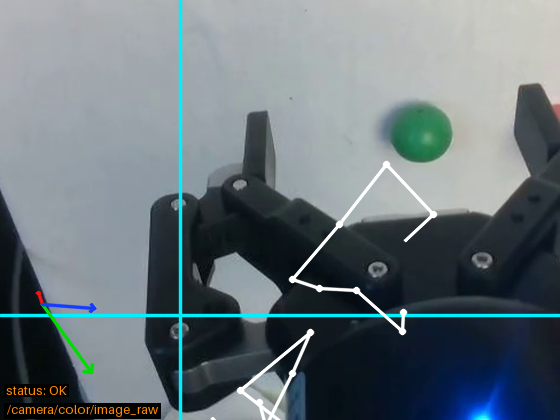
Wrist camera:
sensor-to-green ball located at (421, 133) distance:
48.9 cm.
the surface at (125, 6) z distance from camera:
49.4 cm.
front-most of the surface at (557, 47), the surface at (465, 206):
The surface at (557, 47).
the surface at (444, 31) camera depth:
47.9 cm.
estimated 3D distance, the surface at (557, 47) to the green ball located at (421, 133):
10.9 cm.
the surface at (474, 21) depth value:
47.2 cm.
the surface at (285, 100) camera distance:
52.8 cm.
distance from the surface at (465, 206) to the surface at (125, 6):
30.6 cm.
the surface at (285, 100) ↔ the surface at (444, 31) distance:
12.6 cm.
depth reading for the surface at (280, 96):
52.5 cm.
